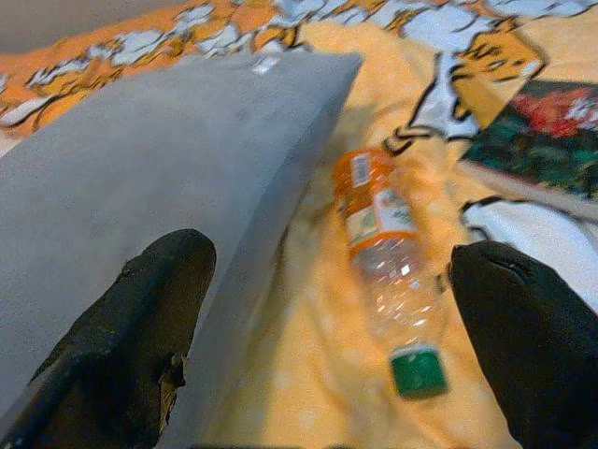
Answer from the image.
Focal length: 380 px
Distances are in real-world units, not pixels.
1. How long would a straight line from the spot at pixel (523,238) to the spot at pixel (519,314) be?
23.3cm
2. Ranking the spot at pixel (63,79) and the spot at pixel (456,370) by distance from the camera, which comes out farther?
the spot at pixel (63,79)
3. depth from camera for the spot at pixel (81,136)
23.4cm
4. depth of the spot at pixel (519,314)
7.2cm
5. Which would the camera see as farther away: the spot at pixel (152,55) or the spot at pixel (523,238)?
the spot at pixel (152,55)
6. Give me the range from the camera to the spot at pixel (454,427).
20.5cm
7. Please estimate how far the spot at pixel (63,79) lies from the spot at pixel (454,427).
88.7cm
